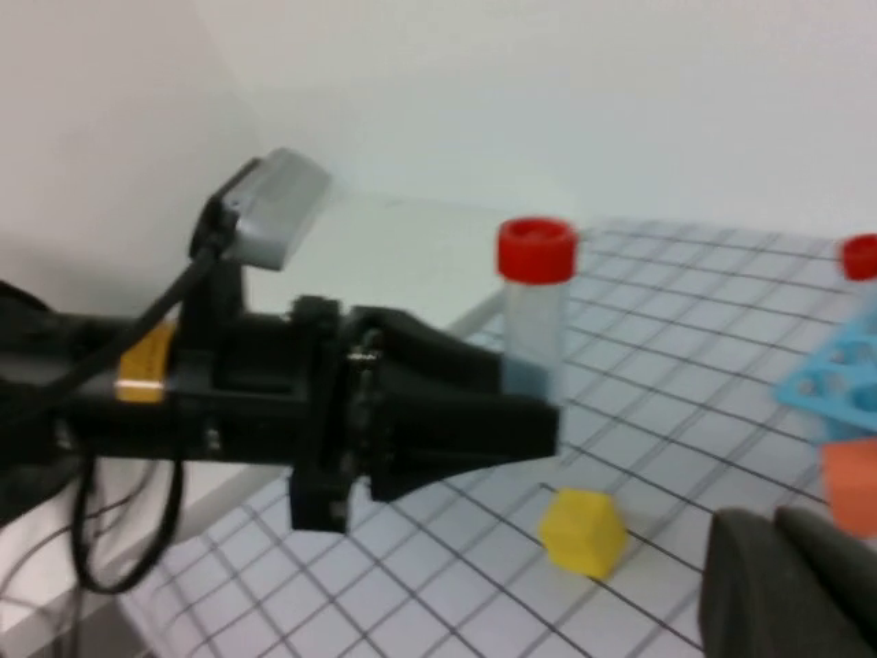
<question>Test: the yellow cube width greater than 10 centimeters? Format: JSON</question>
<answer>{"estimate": false}</answer>
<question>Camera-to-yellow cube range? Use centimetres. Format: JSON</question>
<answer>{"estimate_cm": 45.7}</answer>
